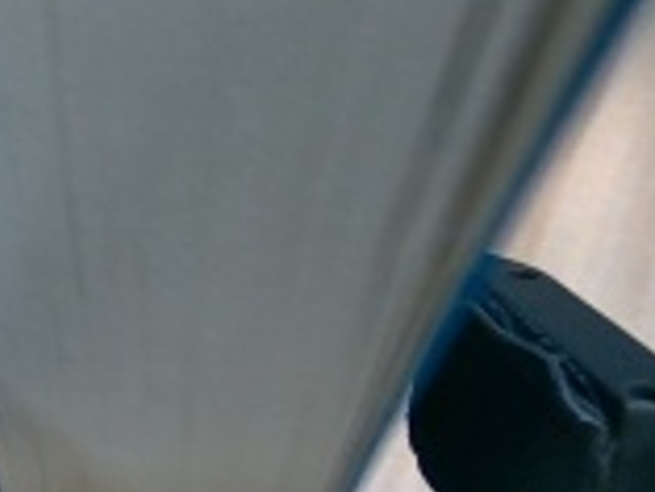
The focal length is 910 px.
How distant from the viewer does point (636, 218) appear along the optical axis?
10.06 inches

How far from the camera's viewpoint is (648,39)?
0.32 meters

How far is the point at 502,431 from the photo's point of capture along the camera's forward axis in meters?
0.09

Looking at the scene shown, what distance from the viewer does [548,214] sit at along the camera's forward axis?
0.825 feet

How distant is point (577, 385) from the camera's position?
83 mm

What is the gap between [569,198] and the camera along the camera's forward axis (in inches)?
10.13

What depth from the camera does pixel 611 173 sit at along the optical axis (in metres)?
0.27

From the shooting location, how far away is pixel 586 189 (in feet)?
0.86
